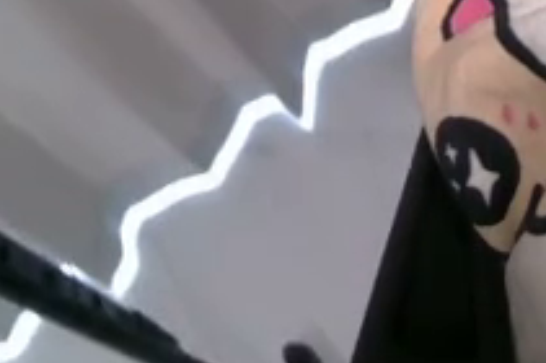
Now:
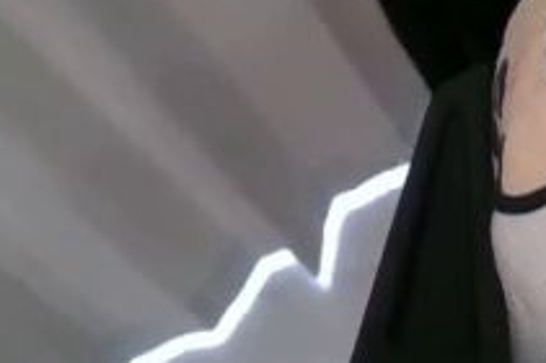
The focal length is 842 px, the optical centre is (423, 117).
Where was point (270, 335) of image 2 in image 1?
[261, 180]
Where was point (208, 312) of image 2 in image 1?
[201, 157]
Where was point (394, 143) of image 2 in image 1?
[369, 0]
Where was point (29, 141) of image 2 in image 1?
out of view
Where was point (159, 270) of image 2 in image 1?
[154, 120]
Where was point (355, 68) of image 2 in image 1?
out of view
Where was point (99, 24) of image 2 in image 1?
out of view
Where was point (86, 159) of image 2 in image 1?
[83, 13]
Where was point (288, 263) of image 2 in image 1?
[273, 109]
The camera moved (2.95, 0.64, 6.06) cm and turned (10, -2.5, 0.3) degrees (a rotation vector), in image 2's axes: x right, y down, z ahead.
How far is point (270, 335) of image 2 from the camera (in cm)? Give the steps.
In image 1: (261, 180)
Lens distortion: small
Without the rotation = (261, 180) rotated by (-10, 2.5, -0.3) degrees = (296, 331)
Disparity in x = 296 − 270 = 26 px
Pixels from centre = 296 − 423 = -127 px
Depth = (focal length × move right − pixels from centre × move ahead) ÷ disparity = (842 × 2.95 − (-127) × 6.06) ÷ 26 = (2483.9 − (-769.62)) ÷ 26 = 3253.52 ÷ 26 = 125.1 cm
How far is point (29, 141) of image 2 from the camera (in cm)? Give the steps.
In image 1: out of view, so can't triangulate
Depth by eye ≈ 99.5 cm
